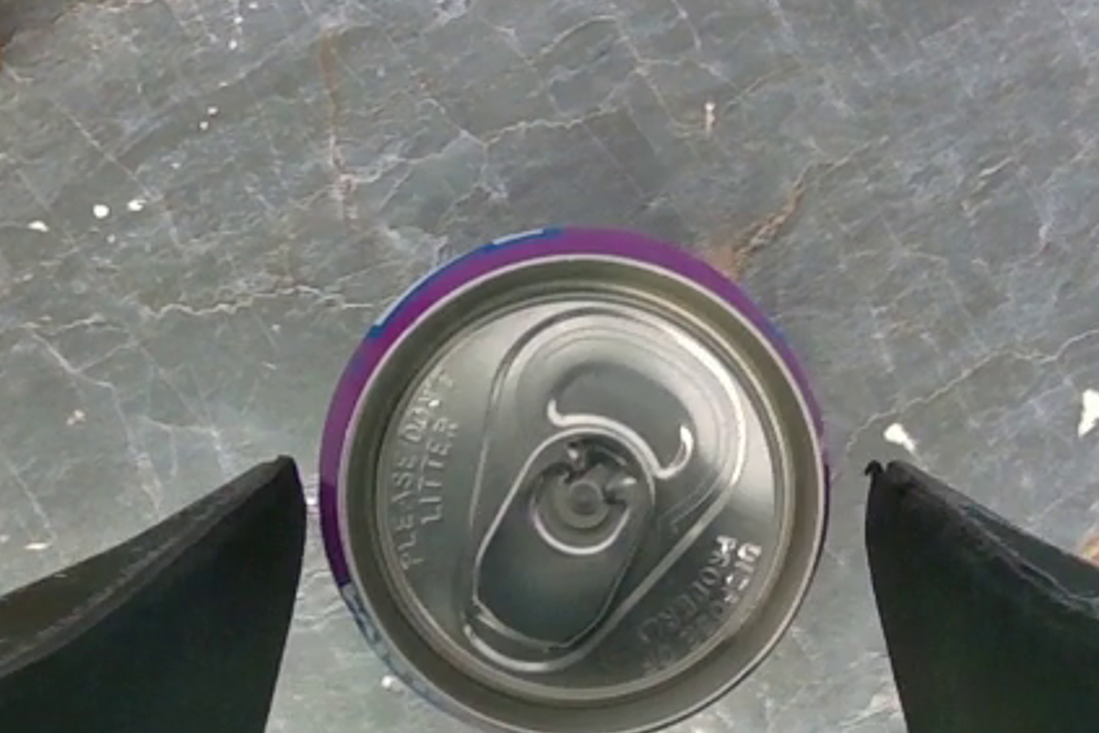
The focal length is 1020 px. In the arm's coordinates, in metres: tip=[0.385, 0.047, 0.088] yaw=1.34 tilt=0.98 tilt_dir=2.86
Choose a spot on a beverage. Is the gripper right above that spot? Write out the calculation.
Beverage: at (575, 469)
Spot straight below the gripper: (582, 497)
Gap right in the picture ≈ -0.003 m
Gap up in the picture ≈ 0.004 m
Picture right, in the arm's axes = (cos(yaw), sin(yaw)) = (cos(1.34), sin(1.34)) = (0.229, 0.973)
Picture up, in the arm's axes = (-sin(yaw), cos(yaw)) = (-0.973, 0.229)
Move = gap right · picture right + gap up · picture up = -0.003 · (0.229, 0.973) + 0.004 · (-0.973, 0.229) = (-0.005, -0.002) m
Goal = tip + move = (0.385, 0.047) + (-0.005, -0.002) = (0.380, 0.045) m
Distance to move = √((-0.005)² + (-0.002)²) = 0.005 m
Lined up (within 0.02 m)? 0.005 < 0.02, so yes
